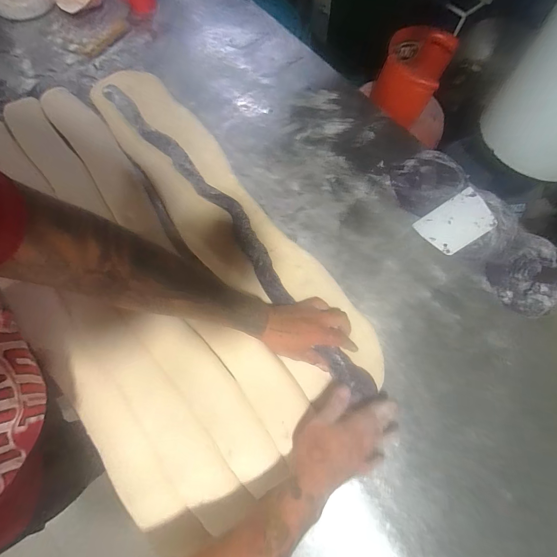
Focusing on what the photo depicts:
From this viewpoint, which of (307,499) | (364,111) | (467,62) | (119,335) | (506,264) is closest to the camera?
(307,499)

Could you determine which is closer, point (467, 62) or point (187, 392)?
point (187, 392)

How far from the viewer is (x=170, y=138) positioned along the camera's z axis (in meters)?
0.66

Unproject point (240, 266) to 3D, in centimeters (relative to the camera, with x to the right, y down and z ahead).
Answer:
(-7.0, -2.1, 57.4)

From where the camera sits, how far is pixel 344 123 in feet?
2.36

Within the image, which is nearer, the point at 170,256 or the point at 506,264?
the point at 170,256

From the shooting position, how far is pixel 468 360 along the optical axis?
21.94 inches

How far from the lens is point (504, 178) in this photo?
81.9 centimetres

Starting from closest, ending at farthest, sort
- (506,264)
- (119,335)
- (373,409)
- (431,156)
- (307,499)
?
(307,499) < (373,409) < (119,335) < (506,264) < (431,156)

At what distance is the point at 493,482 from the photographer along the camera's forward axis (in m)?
0.49

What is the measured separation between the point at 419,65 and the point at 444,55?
0.07 metres

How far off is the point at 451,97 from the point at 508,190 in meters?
0.42

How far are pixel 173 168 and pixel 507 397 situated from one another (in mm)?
759

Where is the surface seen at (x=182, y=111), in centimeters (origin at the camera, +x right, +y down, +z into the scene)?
(-21.9, -38.0, 71.3)

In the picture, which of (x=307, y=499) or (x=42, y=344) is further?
(x=42, y=344)

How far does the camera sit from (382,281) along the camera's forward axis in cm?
59.1

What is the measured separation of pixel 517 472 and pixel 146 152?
0.89 m

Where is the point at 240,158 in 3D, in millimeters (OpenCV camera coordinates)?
(-82, -263, 685)

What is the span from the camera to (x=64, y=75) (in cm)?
74.0

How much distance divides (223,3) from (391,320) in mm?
962

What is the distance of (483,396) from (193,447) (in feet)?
1.59

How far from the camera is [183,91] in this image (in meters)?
0.75

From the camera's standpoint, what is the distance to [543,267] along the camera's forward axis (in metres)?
0.58
